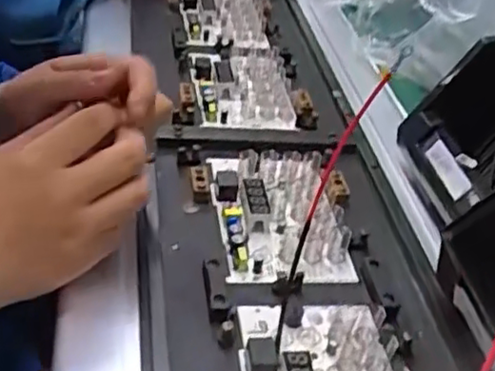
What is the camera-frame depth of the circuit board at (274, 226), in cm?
48.3
